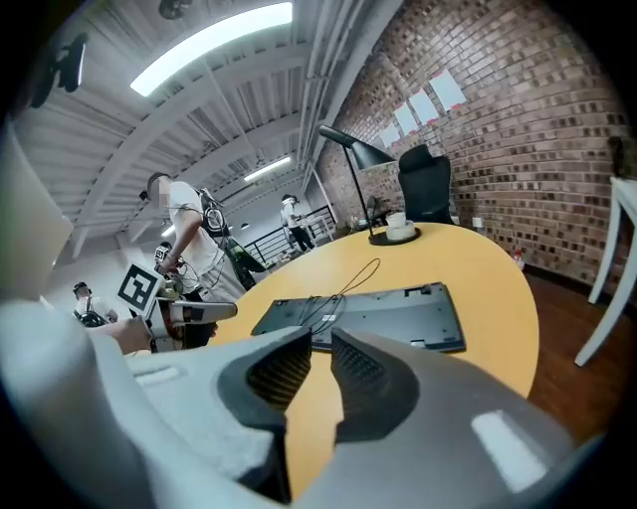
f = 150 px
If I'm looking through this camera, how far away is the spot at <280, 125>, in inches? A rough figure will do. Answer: 94 in
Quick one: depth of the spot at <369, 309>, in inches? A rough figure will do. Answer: 10 in
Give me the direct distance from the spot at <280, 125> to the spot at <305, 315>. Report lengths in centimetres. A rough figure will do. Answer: 345 cm
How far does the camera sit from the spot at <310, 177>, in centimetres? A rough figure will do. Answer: 476 cm
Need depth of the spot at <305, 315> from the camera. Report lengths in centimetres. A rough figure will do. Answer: 32 cm
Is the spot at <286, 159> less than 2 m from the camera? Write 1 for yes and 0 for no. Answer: 0
